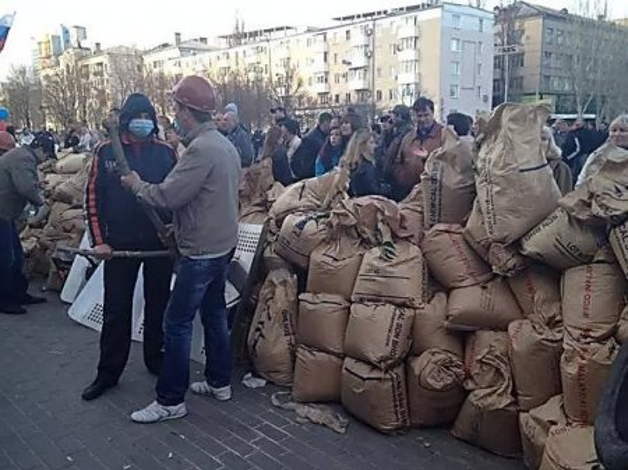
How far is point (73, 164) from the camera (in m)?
7.697
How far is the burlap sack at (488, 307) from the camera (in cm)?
336.5
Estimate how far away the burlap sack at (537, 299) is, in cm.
323.8
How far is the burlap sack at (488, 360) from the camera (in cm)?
328.5
